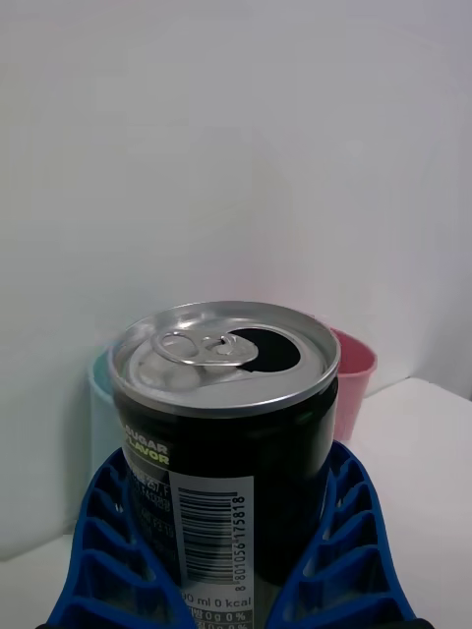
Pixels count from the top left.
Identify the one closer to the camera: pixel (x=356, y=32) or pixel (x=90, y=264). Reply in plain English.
Pixel (x=90, y=264) is in front.

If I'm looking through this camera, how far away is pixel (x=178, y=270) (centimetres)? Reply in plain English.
The camera is 41.5 centimeters from pixel (x=178, y=270).

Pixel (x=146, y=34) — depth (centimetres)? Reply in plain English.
31.9 centimeters or so.

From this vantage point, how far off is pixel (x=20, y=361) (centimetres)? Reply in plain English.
I'd say 34.1 centimeters.

